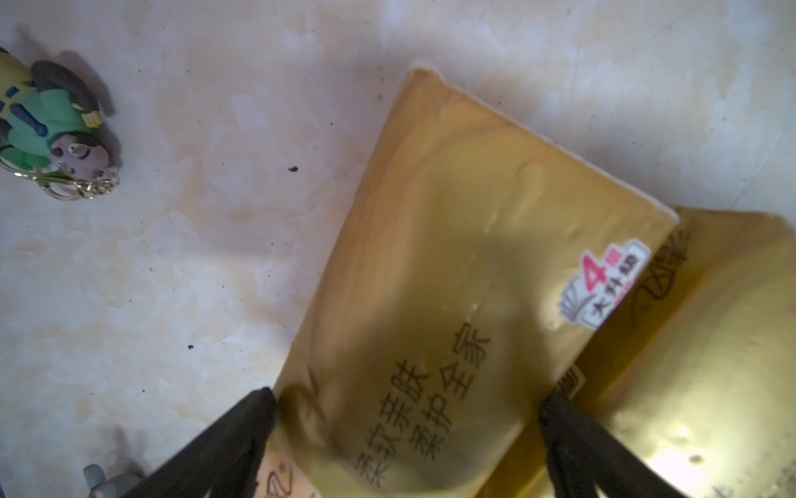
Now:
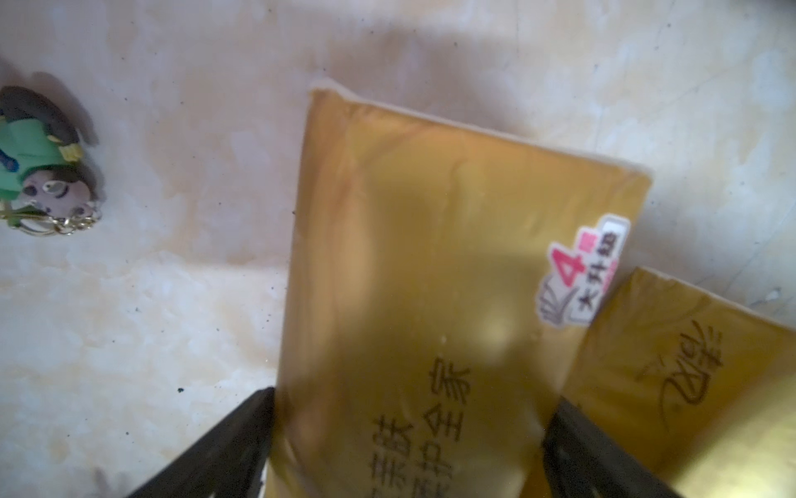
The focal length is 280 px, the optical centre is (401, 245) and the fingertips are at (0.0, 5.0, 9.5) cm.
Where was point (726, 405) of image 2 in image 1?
[688, 294]
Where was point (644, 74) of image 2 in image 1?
[617, 15]
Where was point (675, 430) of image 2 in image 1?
[642, 328]
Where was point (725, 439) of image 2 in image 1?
[687, 325]
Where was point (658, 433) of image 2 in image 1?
[628, 334]
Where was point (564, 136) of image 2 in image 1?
[541, 81]
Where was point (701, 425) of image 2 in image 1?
[665, 318]
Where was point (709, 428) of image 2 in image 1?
[672, 319]
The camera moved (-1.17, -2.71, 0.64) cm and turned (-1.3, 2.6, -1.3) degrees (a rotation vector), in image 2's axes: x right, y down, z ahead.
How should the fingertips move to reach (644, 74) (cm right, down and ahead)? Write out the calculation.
Match in image 1: (617, 15)
Lens distortion: small
Without the rotation = (617, 15) rotated by (1.3, -2.6, 1.3) degrees = (606, 17)
Disparity in y = 17 - 74 = -57 px
Pixels from centre = 17 - 245 = -228 px
Depth = (focal length * move down - pixels from centre * move ahead) / disparity = (280 * (-2.71) - (-228) * 0.64) / (-57) = (-758.8 - (-145.92)) / (-57) = -612.88 / (-57) = 10.8 cm
Right of the camera ≈ 9.5 cm
Down from the camera ≈ -6.2 cm
From the fingertips = (right, down, depth) - fingertips = (9.5, -6.2, 10.8) - (0.0, 5.0, 9.5) = (9.5, -11.2, 1.3) cm
Would closing now pinch that exact spot? no
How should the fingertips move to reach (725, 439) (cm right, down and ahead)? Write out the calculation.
Match in image 1: (687, 325)
Lens distortion: small
Without the rotation = (687, 325) rotated by (1.3, -2.6, 1.3) degrees = (659, 321)
Disparity in y = 321 - 439 = -118 px
Pixels from centre = 321 - 245 = 76 px
Depth = (focal length * move down - pixels from centre * move ahead) / disparity = (280 * (-2.71) - 76 * 0.64) / (-118) = (-758.8 - 48.64) / (-118) = -807.44 / (-118) = 6.8 cm
Right of the camera ≈ 7.9 cm
Down from the camera ≈ 4.5 cm
From the fingertips = (right, down, depth) - fingertips = (7.9, 4.5, 6.8) - (0.0, 5.0, 9.5) = (7.9, -0.5, -2.7) cm
Would closing now pinch that exact spot? no
